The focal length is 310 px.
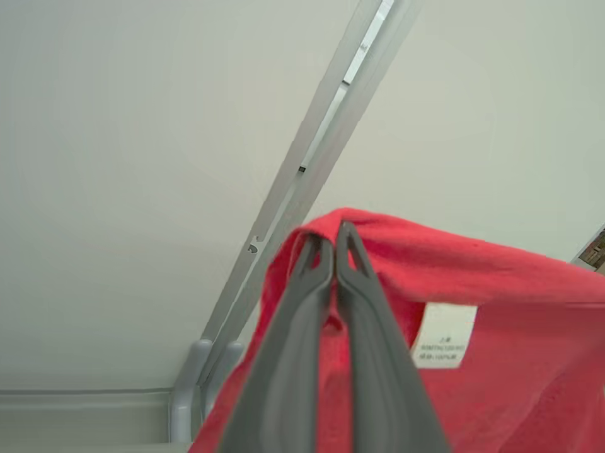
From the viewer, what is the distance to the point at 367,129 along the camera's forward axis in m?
0.496

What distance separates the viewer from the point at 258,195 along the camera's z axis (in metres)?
0.511

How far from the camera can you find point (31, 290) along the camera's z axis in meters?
0.489

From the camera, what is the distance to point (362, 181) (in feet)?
1.793

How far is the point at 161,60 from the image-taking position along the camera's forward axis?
374 mm

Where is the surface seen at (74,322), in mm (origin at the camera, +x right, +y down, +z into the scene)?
(-388, 164, 540)

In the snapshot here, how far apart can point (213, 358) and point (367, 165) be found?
0.531 m

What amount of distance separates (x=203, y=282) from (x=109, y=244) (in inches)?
6.43

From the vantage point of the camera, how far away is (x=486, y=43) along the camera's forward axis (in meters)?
0.468

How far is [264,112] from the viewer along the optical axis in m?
0.442

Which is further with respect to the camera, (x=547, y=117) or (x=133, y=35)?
(x=547, y=117)

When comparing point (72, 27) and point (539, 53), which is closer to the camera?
point (72, 27)

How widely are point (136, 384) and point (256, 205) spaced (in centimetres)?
47.6

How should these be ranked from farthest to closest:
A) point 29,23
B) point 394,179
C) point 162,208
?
point 394,179, point 162,208, point 29,23

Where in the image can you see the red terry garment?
(520, 327)

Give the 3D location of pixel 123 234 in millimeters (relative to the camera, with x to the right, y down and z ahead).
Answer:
(-271, 13, 483)

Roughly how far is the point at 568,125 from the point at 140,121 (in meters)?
0.824

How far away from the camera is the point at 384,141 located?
1.688ft
